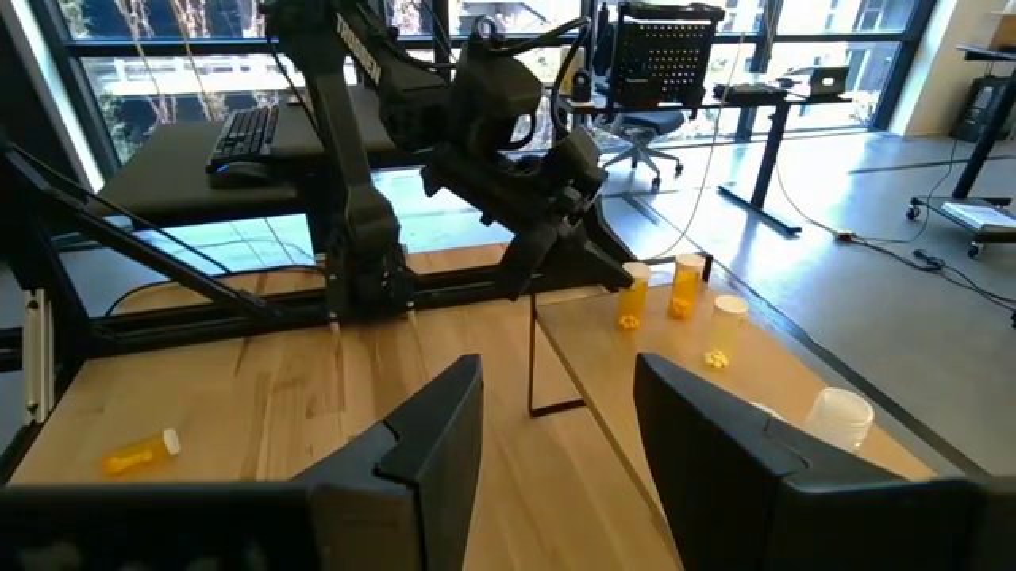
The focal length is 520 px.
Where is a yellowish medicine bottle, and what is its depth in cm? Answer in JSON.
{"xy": [632, 295], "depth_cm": 46.6}
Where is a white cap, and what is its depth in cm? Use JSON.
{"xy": [170, 438], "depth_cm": 51.8}
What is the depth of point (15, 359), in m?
0.621
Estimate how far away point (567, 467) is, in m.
0.523
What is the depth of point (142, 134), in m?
3.212
